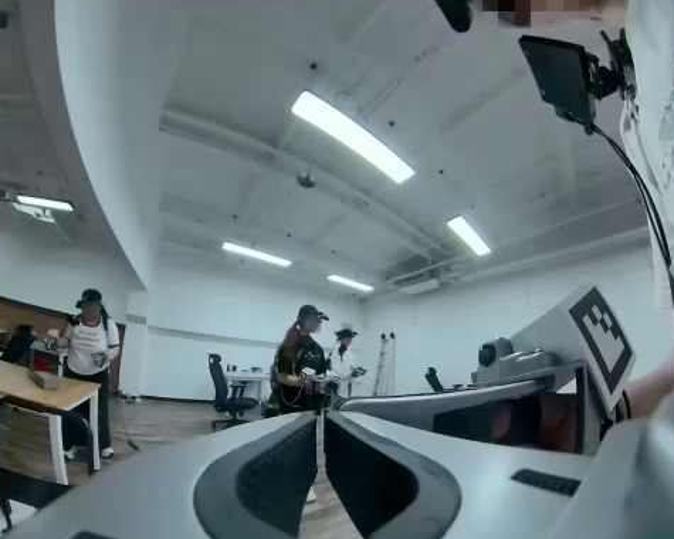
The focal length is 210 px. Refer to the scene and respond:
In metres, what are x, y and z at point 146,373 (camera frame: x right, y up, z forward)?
(-3.929, -2.044, 3.131)

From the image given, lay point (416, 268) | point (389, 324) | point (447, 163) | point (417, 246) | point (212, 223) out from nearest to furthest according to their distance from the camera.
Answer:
point (447, 163) < point (212, 223) < point (417, 246) < point (416, 268) < point (389, 324)

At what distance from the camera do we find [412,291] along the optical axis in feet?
17.916

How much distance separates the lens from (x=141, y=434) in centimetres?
152.8

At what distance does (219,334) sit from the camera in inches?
169.15

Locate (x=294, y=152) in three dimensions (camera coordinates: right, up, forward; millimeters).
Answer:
(-534, 1576, 2738)

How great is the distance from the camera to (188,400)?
3460 mm

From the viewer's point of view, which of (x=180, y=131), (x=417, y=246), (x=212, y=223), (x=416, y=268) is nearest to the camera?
(x=180, y=131)

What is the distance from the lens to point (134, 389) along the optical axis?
2760 mm

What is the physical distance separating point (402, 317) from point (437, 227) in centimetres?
270.8

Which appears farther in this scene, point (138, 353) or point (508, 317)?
point (508, 317)

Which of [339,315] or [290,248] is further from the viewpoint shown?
[339,315]

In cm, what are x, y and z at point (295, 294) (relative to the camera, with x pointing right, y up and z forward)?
(-111.8, -66.8, 578.6)

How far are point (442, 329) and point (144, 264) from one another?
634.4cm

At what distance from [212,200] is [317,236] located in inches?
82.80

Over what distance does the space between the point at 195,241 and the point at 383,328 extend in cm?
543.6

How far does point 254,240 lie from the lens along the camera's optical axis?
4.215 metres

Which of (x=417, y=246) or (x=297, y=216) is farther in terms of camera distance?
(x=417, y=246)

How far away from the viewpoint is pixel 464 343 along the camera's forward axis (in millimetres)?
4327

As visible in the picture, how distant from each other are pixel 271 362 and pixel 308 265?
2.638 metres

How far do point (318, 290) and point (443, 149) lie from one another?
183.15 inches

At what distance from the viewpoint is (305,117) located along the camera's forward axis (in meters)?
1.585

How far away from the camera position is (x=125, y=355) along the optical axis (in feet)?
9.493
